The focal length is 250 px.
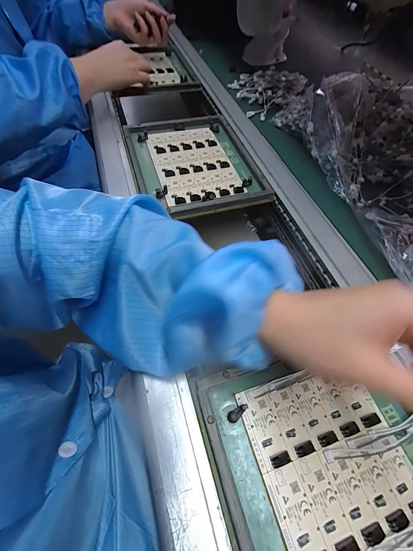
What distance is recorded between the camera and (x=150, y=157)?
0.434 m

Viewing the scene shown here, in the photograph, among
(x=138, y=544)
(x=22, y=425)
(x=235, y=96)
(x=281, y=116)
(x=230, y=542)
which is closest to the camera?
(x=230, y=542)

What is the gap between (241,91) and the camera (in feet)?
1.792

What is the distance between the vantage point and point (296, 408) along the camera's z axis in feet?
0.783

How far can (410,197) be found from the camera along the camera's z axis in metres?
0.388

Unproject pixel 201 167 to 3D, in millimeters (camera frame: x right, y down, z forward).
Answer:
(-8, -185, 421)

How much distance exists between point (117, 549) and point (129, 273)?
1.176ft

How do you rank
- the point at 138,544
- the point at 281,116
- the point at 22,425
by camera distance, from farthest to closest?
the point at 281,116 > the point at 138,544 > the point at 22,425

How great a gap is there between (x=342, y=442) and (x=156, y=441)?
6.60 inches

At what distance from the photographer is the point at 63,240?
20.8cm

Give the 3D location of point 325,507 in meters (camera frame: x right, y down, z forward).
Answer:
(0.098, 0.190, 0.201)

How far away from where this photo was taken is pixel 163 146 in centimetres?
44.7

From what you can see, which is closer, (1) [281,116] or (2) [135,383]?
(2) [135,383]

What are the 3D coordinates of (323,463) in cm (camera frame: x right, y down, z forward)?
(10.3, 16.5, 21.6)

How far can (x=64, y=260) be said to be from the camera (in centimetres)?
21.0

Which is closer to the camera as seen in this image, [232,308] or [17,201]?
[232,308]

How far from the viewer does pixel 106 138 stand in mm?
469

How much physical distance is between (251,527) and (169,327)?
0.173 metres

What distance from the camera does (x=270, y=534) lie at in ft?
0.631

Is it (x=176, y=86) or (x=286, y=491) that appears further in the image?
(x=176, y=86)

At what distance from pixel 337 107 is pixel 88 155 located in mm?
606

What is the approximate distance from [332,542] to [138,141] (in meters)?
0.571

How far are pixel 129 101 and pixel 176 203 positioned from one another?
1.541 ft
